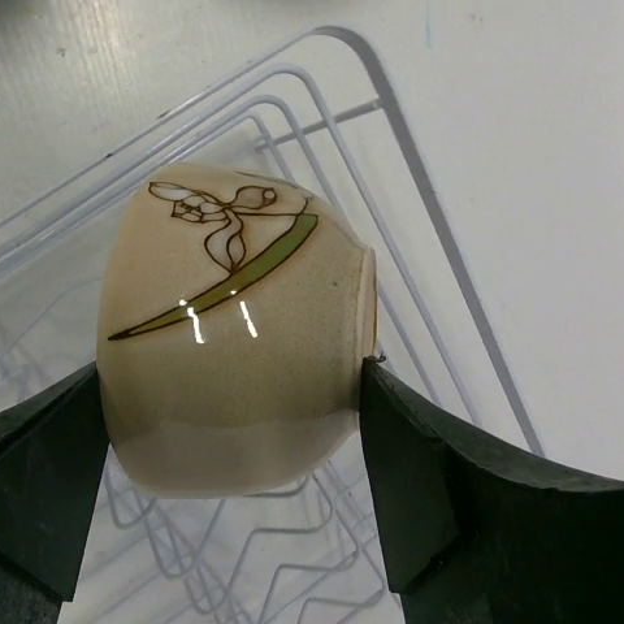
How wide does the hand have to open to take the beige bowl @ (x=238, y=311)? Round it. 7 centimetres
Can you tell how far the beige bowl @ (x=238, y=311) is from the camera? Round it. 13 centimetres
